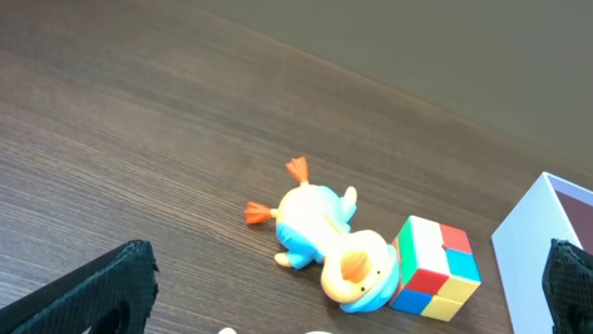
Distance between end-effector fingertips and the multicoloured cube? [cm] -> 21.3
